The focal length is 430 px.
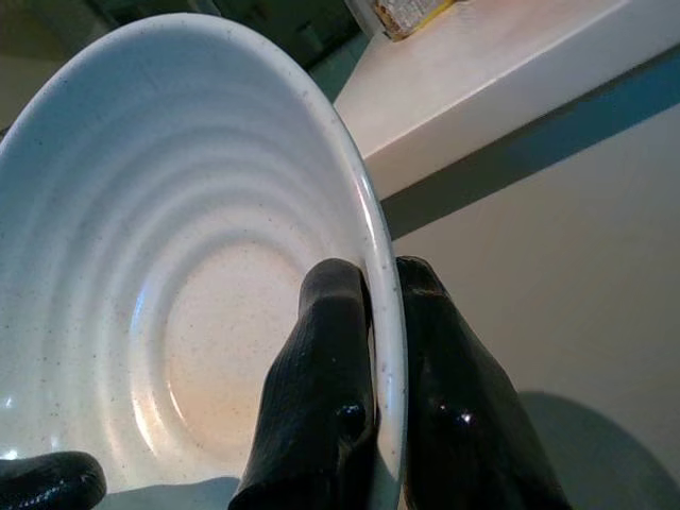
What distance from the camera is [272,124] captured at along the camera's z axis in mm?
114

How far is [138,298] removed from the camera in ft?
0.514

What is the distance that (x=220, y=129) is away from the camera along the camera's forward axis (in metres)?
0.128

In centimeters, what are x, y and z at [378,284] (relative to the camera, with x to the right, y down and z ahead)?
(0.6, 0.5, 6.7)

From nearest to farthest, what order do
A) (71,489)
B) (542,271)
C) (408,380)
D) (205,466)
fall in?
1. (408,380)
2. (71,489)
3. (205,466)
4. (542,271)

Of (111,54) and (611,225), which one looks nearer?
(111,54)

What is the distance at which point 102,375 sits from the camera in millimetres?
155

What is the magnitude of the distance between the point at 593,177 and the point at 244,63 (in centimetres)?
28.0

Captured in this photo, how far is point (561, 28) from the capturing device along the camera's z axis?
0.254 meters

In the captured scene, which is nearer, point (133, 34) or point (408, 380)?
point (408, 380)

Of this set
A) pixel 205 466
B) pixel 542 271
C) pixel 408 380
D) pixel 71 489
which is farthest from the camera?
pixel 542 271

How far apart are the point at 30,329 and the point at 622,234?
36.2 cm

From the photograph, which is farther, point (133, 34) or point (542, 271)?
point (542, 271)

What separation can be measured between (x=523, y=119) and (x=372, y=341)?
0.245m

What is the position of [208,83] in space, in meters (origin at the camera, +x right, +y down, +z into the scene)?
(-0.035, -0.044, 0.116)

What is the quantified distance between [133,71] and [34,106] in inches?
1.29

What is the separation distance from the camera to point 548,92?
255 mm

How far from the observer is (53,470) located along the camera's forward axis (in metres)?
0.105

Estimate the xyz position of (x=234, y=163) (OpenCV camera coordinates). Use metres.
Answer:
(-0.032, -0.026, 0.133)

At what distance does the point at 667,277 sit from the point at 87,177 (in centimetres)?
39.2

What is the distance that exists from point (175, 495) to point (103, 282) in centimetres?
7.7

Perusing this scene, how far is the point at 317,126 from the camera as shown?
78 mm

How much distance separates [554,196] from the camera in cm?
30.9
